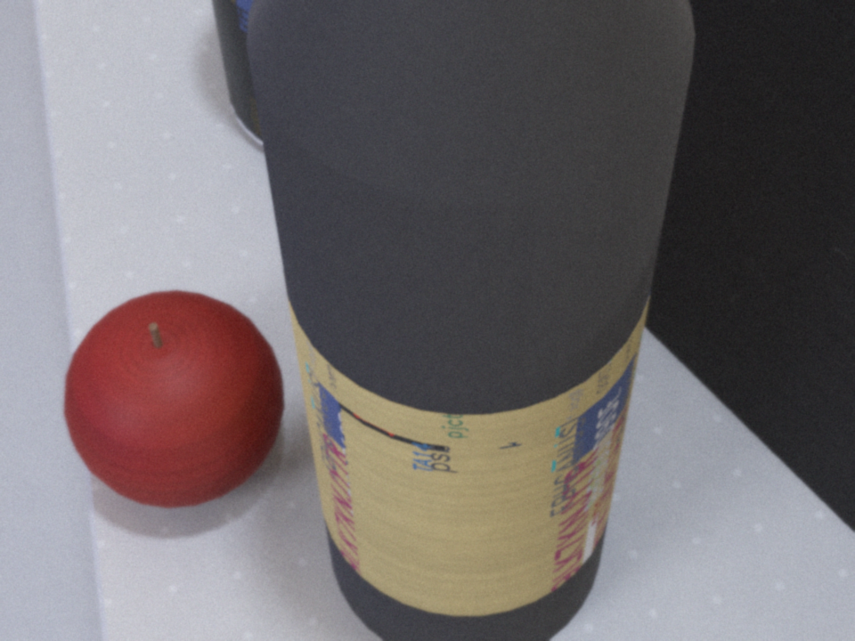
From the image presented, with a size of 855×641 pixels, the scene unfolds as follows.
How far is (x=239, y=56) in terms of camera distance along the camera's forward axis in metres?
0.545

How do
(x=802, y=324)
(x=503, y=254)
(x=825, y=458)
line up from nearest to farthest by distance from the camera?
(x=503, y=254)
(x=802, y=324)
(x=825, y=458)

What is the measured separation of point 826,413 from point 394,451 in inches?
6.56

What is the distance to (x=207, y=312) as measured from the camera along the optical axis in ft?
1.558

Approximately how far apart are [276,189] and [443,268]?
4.3 centimetres

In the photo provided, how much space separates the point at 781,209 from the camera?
0.430 metres

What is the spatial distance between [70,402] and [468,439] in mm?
168

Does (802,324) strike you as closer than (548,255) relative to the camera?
No

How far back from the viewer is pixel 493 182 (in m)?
0.276

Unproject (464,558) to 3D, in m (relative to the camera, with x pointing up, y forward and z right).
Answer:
(-0.063, 0.407, 0.010)

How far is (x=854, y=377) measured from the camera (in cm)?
44.6

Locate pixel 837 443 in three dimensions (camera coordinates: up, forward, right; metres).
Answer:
(-0.038, 0.474, 0.126)

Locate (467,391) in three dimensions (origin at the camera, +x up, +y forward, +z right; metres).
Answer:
(-0.015, 0.334, 0.009)

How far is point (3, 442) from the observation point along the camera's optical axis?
1.306 metres

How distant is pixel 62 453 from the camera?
1299 millimetres

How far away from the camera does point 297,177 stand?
298 mm

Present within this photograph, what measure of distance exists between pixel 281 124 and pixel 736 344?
9.59 inches

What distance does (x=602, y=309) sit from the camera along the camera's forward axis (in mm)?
326

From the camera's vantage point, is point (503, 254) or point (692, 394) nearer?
point (503, 254)

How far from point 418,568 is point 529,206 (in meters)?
0.163

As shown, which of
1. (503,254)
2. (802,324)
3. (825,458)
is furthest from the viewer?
(825,458)

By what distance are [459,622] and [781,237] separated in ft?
0.473

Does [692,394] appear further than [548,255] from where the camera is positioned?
Yes
